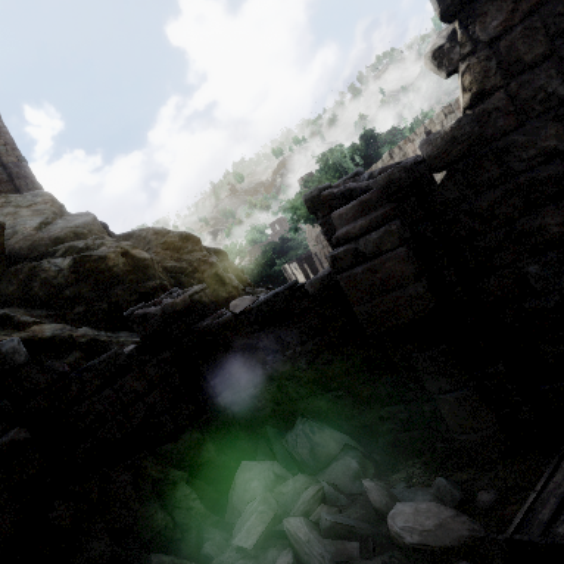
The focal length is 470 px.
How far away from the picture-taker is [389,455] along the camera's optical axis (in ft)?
25.2

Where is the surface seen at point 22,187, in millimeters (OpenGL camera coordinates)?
(-13292, 4747, -23256)

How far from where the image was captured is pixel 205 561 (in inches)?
228

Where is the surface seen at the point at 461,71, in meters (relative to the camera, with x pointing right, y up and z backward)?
(1.99, 2.35, -5.73)

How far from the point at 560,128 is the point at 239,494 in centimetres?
647

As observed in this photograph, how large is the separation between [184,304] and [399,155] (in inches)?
557

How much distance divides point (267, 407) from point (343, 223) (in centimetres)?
423

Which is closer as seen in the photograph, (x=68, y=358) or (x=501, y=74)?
(x=501, y=74)

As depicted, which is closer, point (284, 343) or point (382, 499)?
point (382, 499)

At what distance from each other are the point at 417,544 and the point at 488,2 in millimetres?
5698

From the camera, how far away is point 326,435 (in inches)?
304

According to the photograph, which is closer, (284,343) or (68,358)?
(284,343)

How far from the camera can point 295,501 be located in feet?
20.8

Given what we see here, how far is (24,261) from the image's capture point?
544 inches

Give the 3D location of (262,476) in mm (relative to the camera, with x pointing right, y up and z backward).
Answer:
(-330, -3163, -7412)

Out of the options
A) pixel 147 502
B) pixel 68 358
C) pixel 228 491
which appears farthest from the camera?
pixel 68 358

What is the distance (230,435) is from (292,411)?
5.00 feet

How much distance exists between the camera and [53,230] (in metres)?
16.1

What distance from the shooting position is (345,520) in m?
5.40

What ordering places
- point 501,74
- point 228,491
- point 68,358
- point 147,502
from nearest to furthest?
point 501,74, point 147,502, point 228,491, point 68,358

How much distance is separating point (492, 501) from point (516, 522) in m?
1.04

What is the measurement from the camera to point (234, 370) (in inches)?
354

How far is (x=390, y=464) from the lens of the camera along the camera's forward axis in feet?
24.6
